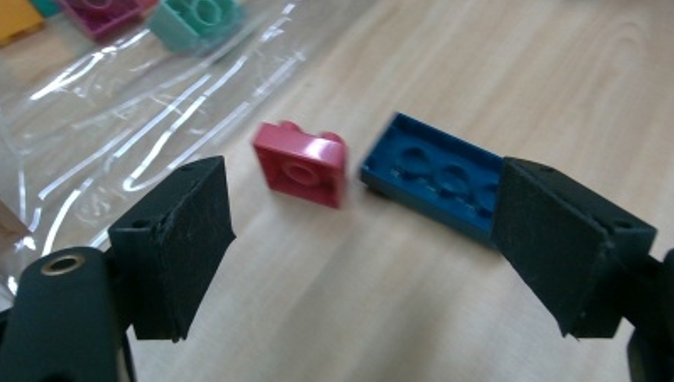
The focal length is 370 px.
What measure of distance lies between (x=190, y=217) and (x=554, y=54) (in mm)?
193

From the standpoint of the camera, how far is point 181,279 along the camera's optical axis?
0.077 m

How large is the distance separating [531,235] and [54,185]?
0.180 meters

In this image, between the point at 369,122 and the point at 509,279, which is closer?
the point at 509,279

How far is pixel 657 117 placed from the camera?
164 millimetres

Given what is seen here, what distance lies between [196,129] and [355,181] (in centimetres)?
7.7

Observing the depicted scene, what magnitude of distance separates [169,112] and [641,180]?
207 mm

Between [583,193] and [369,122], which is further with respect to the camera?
[369,122]

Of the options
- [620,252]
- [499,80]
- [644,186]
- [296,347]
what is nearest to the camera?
[620,252]

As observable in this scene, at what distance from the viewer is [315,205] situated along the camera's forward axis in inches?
5.79

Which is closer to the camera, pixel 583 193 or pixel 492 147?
pixel 583 193

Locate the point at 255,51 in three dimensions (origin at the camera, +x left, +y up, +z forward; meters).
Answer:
(0.042, 0.072, 0.190)

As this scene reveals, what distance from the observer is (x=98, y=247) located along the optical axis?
0.140 meters

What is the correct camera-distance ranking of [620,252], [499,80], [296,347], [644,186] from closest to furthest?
[620,252] < [296,347] < [644,186] < [499,80]

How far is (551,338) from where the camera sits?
121 mm

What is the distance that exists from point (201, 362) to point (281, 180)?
0.069 m

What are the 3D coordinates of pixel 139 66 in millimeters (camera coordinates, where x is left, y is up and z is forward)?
(101, 63, 187)

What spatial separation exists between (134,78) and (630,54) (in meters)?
0.251

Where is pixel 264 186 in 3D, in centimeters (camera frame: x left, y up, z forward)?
(3.0, 0.2, 15.2)

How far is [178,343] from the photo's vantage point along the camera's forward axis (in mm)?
124

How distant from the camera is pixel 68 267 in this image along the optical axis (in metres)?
0.066

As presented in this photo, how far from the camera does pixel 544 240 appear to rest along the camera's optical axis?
0.083 meters

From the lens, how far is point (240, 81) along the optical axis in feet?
0.591
